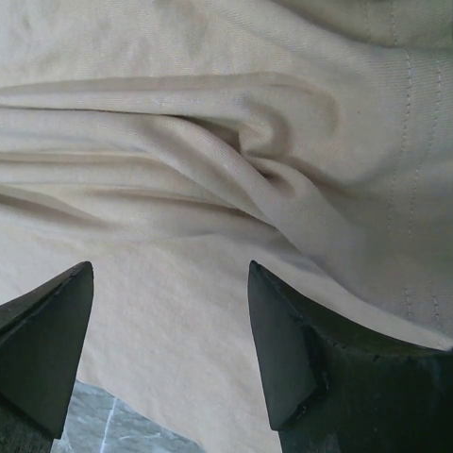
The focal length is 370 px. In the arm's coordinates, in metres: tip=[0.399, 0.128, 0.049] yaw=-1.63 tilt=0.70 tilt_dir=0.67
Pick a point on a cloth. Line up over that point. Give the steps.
Cloth: pixel (167, 142)
Where the gripper would land: (206, 240)
Offset right in the picture ≈ -0.018 m
Offset up in the picture ≈ 0.046 m
Picture right, in the arm's axes = (cos(yaw), sin(yaw)) = (cos(-1.63), sin(-1.63)) = (-0.059, -0.998)
Picture up, in the arm's axes = (-sin(yaw), cos(yaw)) = (0.998, -0.059)
Move = offset right × picture right + offset up × picture up = -0.018 × (-0.059, -0.998) + 0.046 × (0.998, -0.059) = (0.047, 0.015) m
New position = tip + move = (0.399, 0.128) + (0.047, 0.015) = (0.446, 0.143) m
Distance to move = √(0.047² + 0.015²) = 0.049 m
Lined up to begin with (within 0.02 m)? 0.049 ≥ 0.02, so no
